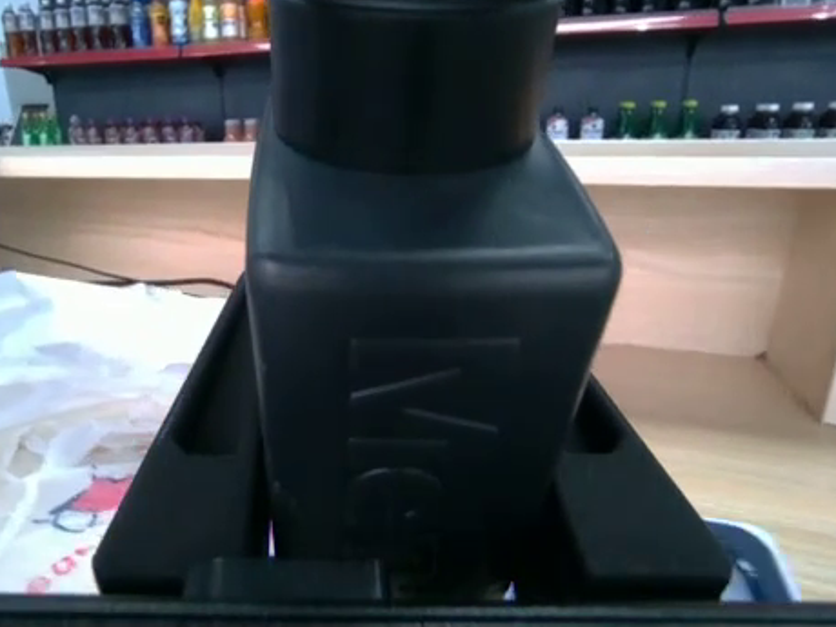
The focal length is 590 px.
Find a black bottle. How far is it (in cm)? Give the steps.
Location: (435, 266)
Edges: (247, 286), (614, 289)
Size in pixels = √((614 − 247)² + (289 − 286)²) = 367 px
Real size ≈ 3.5 cm
Depth = focal length × real size ÷ size in pixels = 590 × 3.5 ÷ 367 = 5.6 cm
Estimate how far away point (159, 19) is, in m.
1.766
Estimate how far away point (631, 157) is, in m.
0.374
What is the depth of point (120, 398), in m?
0.386
